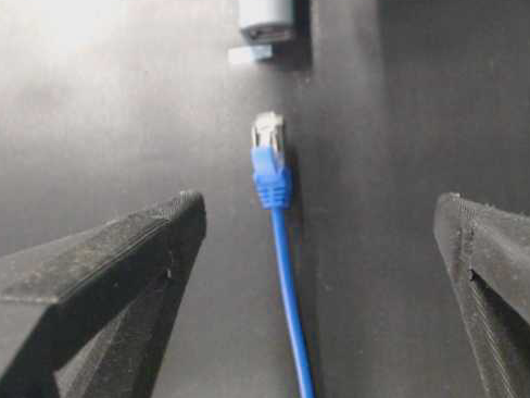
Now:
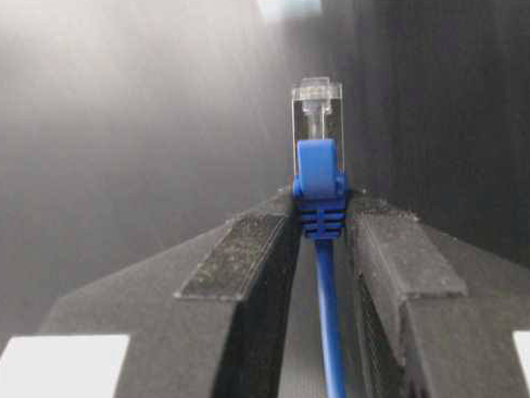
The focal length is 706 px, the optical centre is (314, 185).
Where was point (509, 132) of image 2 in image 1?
[396, 122]
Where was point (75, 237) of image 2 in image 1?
[80, 198]
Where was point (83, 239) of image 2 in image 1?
[86, 200]
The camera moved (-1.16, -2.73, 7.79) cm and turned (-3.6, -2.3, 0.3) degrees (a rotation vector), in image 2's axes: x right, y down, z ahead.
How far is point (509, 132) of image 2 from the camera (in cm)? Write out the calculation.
Same point in image 1: (396, 122)
Lens distortion: small
Without the rotation = (396, 122) rotated by (3.6, 2.3, -0.3) degrees = (425, 76)
Disparity in x = 425 − 509 = -84 px
Pixels from centre = 425 − 314 = 111 px
Depth = (focal length × move right − pixels from centre × move ahead) / disparity = (706 × (-1.16) − 111 × 7.79) / (-84) = (-818.96 − 864.69) / (-84) = -1683.65 / (-84) = 20.0 cm
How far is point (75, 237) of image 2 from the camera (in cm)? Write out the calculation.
Same point in image 1: (80, 198)
Lens distortion: small
Without the rotation = (80, 198) rotated by (3.6, 2.3, -0.3) degrees = (111, 155)
Disparity in y = 155 − 237 = -82 px
Pixels from centre = 155 − 185 = -30 px
Depth = (focal length × move down − pixels from centre × move ahead) / disparity = (706 × (-2.73) − (-30) × 7.79) / (-82) = (-1927.38 − (-233.7)) / (-82) = -1693.68 / (-82) = 20.7 cm
